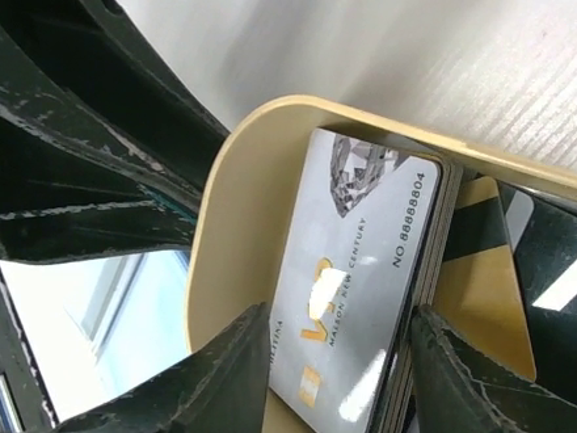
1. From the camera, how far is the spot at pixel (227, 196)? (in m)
0.180m
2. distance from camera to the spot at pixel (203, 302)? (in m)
0.191m
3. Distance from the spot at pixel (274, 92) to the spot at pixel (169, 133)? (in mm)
44mm
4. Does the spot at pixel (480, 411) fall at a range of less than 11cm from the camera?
Yep
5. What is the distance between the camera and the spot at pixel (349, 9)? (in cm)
19.5cm
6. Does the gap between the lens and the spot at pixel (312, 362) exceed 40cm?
Nope
